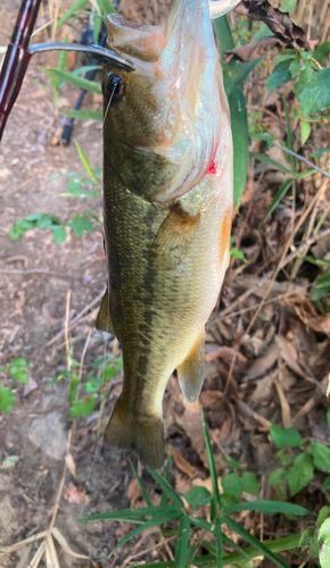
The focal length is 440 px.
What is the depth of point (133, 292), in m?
0.324
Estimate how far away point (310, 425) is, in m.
0.563
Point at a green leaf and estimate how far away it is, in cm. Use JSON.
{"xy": [239, 142], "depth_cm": 39.8}
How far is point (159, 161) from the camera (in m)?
0.285
